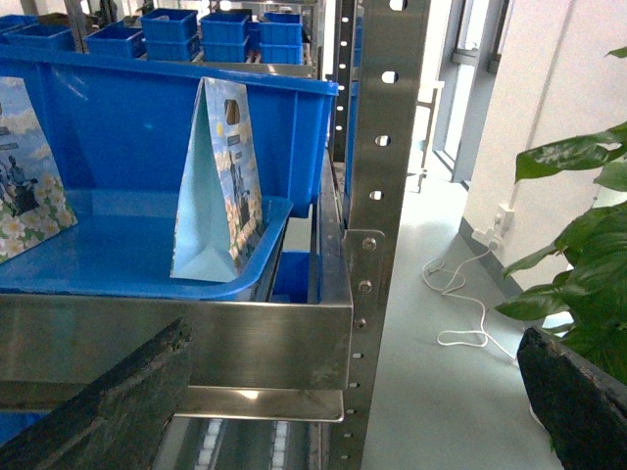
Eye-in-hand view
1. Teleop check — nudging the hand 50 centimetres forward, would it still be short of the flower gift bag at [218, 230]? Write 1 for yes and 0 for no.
0
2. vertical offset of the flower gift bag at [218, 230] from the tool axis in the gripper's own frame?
It's 7.3 centimetres down in the gripper's frame.
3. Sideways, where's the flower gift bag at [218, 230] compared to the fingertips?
It comes to 9.2 centimetres to the left.
